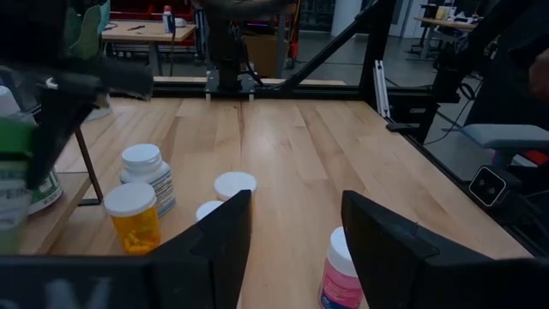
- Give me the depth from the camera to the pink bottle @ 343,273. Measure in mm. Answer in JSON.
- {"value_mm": 218}
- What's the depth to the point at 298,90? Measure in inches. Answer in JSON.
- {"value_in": 29}
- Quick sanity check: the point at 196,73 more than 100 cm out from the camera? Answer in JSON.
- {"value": true}
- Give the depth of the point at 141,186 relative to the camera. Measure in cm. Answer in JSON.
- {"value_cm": 28}
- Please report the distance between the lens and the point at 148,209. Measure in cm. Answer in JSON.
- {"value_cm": 27}
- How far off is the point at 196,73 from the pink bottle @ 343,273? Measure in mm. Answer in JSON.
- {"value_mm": 3409}
